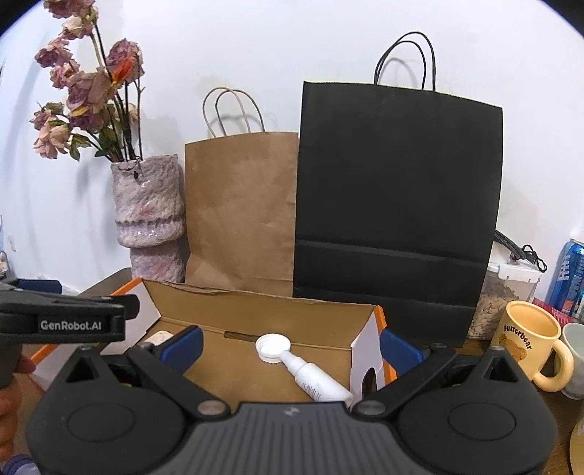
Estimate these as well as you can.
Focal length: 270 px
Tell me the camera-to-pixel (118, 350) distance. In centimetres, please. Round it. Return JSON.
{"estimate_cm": 28}
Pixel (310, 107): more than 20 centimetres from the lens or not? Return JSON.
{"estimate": true}
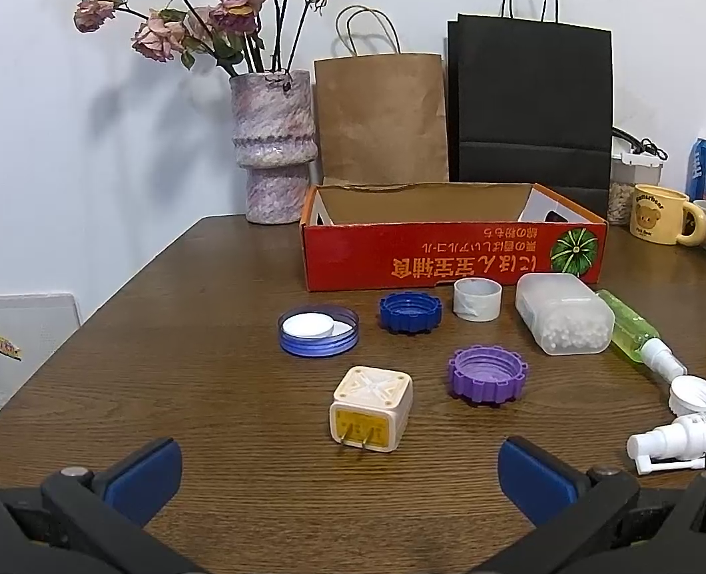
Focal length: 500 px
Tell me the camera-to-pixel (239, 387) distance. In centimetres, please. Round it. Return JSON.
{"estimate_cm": 36}
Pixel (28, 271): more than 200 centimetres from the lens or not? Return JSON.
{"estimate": false}
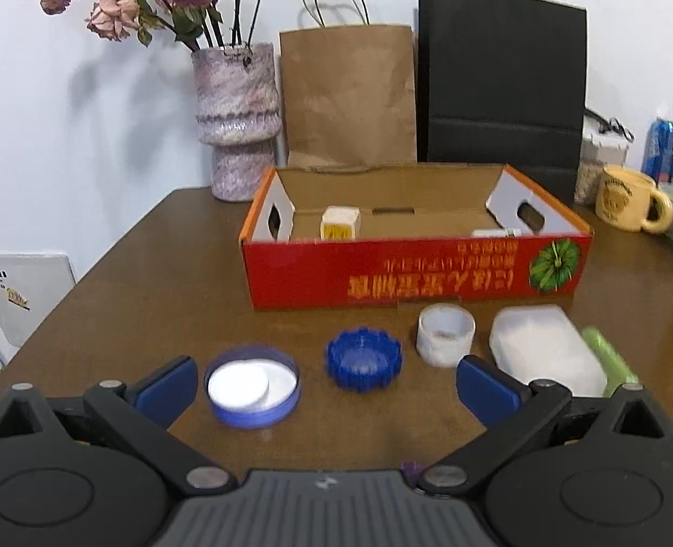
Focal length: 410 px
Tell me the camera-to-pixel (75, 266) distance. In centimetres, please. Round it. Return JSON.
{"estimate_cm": 86}
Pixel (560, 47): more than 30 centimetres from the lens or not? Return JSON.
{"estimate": true}
